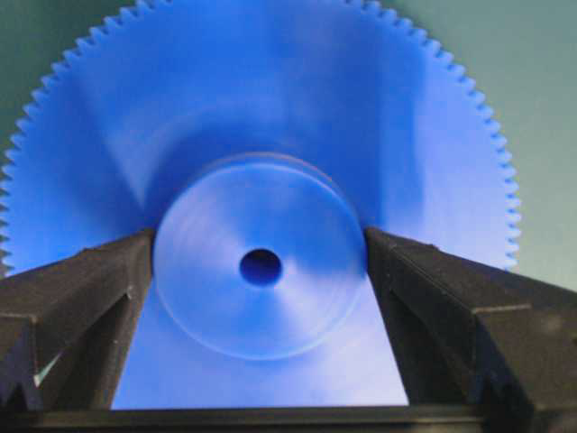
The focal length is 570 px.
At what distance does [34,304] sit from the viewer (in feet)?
0.341

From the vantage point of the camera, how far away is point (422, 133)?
170mm

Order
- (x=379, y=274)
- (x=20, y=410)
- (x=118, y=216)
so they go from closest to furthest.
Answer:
1. (x=20, y=410)
2. (x=379, y=274)
3. (x=118, y=216)

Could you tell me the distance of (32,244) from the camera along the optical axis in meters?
0.179

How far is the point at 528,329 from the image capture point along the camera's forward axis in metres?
0.090

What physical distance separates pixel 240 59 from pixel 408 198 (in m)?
0.066

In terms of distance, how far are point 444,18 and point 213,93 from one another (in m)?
0.071

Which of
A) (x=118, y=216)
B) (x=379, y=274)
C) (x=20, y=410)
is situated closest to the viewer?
(x=20, y=410)

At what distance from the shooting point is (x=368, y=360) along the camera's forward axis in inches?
7.48

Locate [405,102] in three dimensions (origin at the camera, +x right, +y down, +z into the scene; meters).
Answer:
(0.037, -0.032, 0.167)

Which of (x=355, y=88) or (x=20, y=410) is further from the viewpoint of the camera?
(x=355, y=88)

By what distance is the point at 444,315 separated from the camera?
10.3 cm

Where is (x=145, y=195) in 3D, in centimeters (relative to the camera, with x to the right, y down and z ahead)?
(-4.0, -0.5, 17.5)

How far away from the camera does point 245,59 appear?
0.533 feet

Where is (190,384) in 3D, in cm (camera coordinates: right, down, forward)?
(-2.9, 5.7, 19.1)

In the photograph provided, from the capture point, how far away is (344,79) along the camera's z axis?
0.541 ft

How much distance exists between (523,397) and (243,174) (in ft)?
0.321

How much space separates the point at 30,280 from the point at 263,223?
0.220ft

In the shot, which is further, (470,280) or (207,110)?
(207,110)

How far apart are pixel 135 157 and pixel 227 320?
0.184ft

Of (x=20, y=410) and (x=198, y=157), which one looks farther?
(x=198, y=157)

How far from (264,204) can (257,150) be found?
1.8 centimetres

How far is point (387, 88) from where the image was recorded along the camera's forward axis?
166mm
